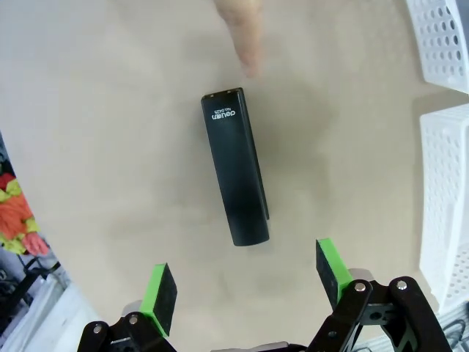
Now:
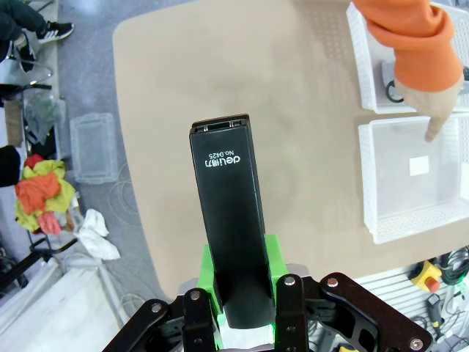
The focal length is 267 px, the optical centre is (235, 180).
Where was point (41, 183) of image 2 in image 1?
[16, 205]
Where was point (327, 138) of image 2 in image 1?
[367, 144]
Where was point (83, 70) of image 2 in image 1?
hidden
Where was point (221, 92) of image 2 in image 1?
[144, 83]
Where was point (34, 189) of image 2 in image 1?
[10, 212]
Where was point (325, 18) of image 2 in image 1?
out of view
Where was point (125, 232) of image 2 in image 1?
hidden
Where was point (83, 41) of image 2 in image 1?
hidden
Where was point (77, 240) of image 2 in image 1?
hidden
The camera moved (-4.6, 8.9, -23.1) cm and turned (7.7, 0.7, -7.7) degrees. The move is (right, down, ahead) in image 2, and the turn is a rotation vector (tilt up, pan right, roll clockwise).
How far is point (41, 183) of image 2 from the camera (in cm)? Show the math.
In image 1: (16, 205)
Lens distortion: too large to triangulate
Depth ≈ 120.6 cm
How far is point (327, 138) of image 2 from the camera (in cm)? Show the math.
In image 1: (367, 144)
Lens distortion: too large to triangulate
Depth ≈ 45.4 cm
